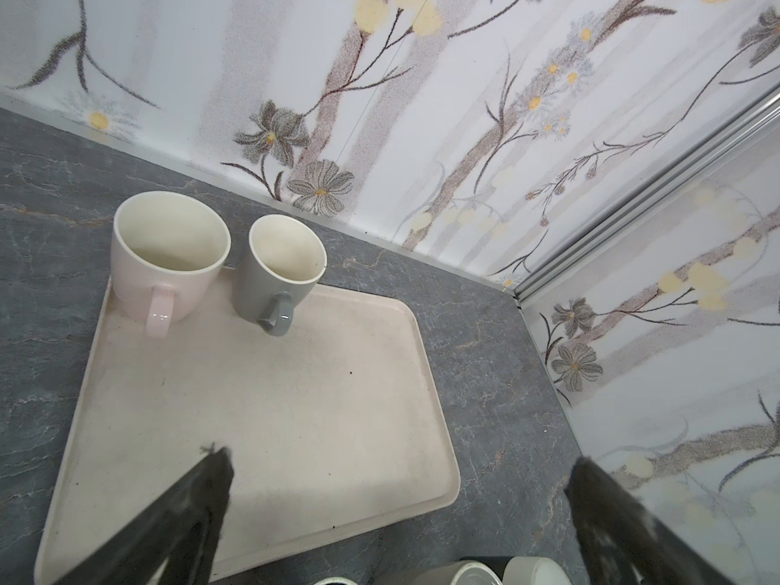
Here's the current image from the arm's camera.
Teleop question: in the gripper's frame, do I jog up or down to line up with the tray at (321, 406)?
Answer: down
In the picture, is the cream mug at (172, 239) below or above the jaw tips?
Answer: above
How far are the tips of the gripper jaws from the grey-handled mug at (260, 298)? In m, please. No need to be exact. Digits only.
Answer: 0.27
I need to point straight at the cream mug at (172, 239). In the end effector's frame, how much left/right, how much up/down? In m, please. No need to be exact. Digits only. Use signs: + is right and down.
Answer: -0.20, 0.02
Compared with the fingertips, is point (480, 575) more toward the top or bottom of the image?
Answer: bottom
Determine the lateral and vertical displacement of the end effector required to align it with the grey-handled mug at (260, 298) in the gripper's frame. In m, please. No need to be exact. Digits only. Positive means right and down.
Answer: -0.13, 0.08
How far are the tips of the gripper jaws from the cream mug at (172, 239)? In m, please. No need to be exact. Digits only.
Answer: 0.31
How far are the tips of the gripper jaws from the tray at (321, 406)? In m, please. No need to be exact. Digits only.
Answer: 0.30
